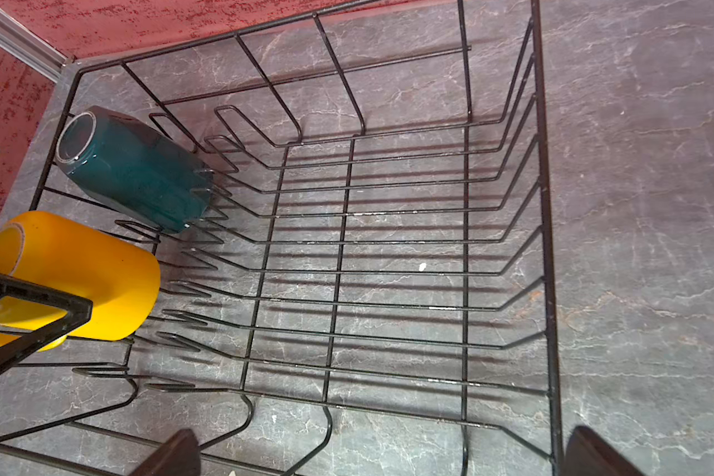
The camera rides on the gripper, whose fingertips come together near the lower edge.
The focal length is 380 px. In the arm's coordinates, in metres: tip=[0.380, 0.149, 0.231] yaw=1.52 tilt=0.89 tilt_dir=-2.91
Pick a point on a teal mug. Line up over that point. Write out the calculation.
Teal mug: at (138, 173)
Where the gripper would land: (473, 419)
Offset right in the image ≈ -0.257 m
Offset up in the image ≈ 0.182 m
Image right, in the arm's axes = (cos(yaw), sin(yaw)) = (cos(1.52), sin(1.52)) = (0.051, 0.999)
Image up, in the arm's axes = (-sin(yaw), cos(yaw)) = (-0.999, 0.051)
Move = offset right * image right + offset up * image up = -0.257 * (0.051, 0.999) + 0.182 * (-0.999, 0.051) = (-0.195, -0.247) m
Target = tip + move = (0.380, 0.149) + (-0.195, -0.247) = (0.185, -0.098) m
Length of the move = sqrt((-0.195)^2 + (-0.247)^2) = 0.315 m
Lined up already (within 0.02 m)? 0.315 >= 0.02, so no
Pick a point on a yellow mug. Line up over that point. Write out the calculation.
Yellow mug: at (96, 276)
Where the gripper would land: (473, 419)
Offset right in the image ≈ -0.263 m
Offset up in the image ≈ 0.093 m
Image right, in the arm's axes = (cos(yaw), sin(yaw)) = (cos(1.52), sin(1.52)) = (0.051, 0.999)
Image up, in the arm's axes = (-sin(yaw), cos(yaw)) = (-0.999, 0.051)
Move = offset right * image right + offset up * image up = -0.263 * (0.051, 0.999) + 0.093 * (-0.999, 0.051) = (-0.106, -0.258) m
Target = tip + move = (0.380, 0.149) + (-0.106, -0.258) = (0.274, -0.109) m
Length of the move = sqrt((-0.106)^2 + (-0.258)^2) = 0.279 m
Lined up already (within 0.02 m)? 0.279 >= 0.02, so no
